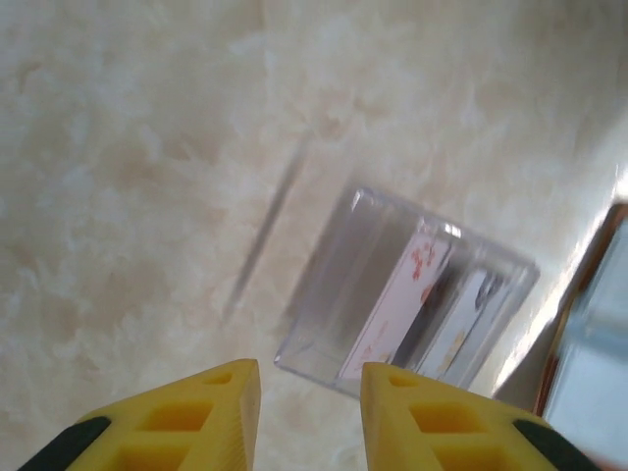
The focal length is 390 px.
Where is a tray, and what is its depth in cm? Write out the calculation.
Location: (319, 304)
Endpoints: (311, 269), (488, 351)
Span in the image = sqrt((488 - 311)^2 + (351 - 269)^2) = 195 px
True span: about 12.4 cm
Depth = focal length * true span / span in the image = 390 * 12.4 / 195 = 24.8 cm
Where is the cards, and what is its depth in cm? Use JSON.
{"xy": [404, 294], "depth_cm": 20.2}
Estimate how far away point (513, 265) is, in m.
0.234
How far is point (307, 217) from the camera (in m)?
0.250
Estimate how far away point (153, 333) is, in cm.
28.1
